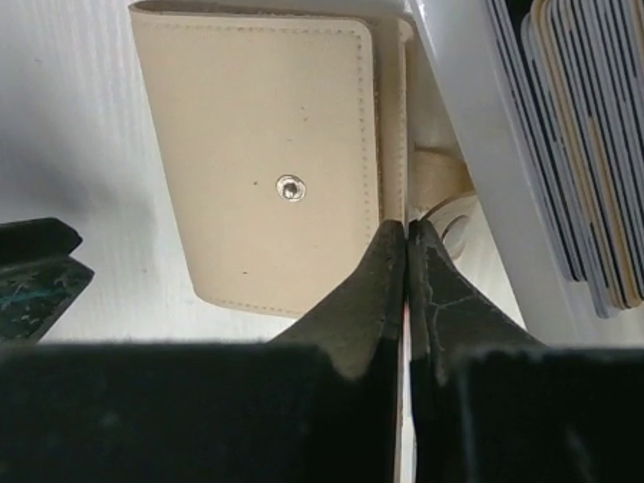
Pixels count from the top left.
Question: To pick up the card holder, how wide is it across?
Answer: 3.0in

Question: So how far away from us is the card holder in this picture?
Answer: 6.7in

